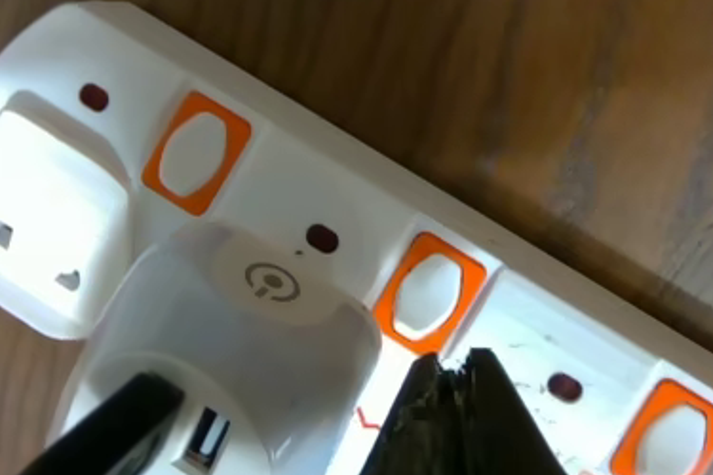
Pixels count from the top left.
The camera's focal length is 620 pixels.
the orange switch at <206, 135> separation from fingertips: 70 millimetres
